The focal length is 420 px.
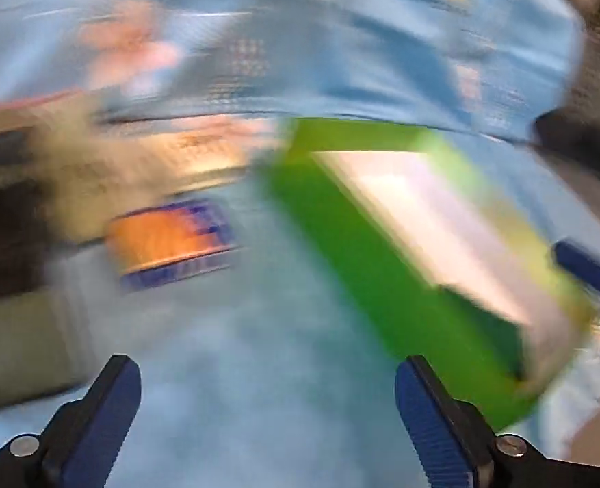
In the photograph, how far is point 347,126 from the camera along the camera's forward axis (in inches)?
14.25

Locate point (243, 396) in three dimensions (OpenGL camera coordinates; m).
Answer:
(-0.031, -0.086, -0.225)

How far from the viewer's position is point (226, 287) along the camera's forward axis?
0.27m

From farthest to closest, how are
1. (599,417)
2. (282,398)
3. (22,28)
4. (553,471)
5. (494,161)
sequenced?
(494,161) → (599,417) → (22,28) → (282,398) → (553,471)

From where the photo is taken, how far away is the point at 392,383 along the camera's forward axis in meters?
0.27

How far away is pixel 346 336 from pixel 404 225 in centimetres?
16.2

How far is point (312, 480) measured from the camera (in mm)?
203

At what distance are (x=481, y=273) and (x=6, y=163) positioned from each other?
1.336 ft

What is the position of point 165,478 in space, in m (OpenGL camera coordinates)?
(-0.065, -0.117, -0.178)

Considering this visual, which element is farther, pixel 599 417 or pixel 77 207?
pixel 599 417

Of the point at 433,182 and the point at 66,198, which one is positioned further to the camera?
the point at 433,182

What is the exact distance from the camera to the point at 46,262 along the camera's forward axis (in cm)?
14.2

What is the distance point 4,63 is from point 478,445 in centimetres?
39.0

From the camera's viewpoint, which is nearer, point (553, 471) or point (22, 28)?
point (553, 471)

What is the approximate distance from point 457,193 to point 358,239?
195 mm

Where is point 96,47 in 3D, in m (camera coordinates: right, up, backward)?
(-0.173, 0.171, -0.306)

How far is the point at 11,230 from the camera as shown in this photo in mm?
143

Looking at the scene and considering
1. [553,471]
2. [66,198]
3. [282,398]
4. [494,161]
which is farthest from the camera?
[494,161]

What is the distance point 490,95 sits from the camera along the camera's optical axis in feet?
2.23

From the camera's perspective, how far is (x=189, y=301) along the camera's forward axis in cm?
25.6

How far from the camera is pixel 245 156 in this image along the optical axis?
0.38m

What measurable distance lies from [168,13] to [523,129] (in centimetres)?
67.8

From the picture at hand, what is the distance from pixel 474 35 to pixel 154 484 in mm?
675
